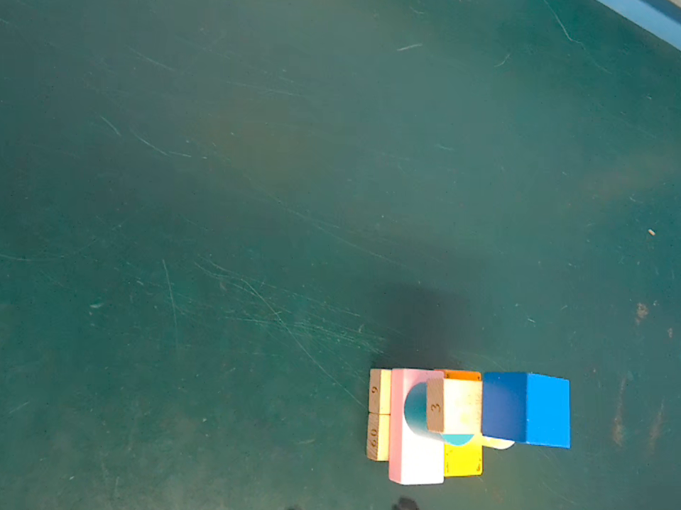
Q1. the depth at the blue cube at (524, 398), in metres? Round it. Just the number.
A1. 0.22

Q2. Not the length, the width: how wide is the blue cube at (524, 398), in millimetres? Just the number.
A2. 40

